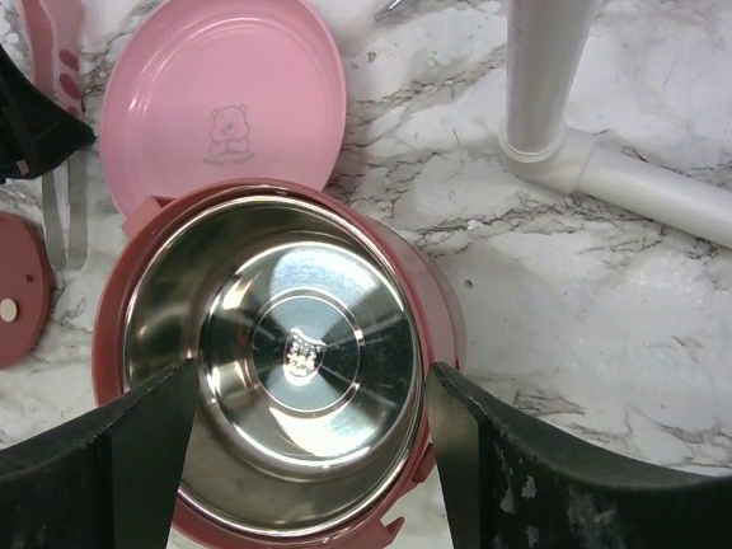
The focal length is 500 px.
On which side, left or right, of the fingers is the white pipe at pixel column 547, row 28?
Right.
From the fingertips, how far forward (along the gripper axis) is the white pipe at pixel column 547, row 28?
7.4 cm.
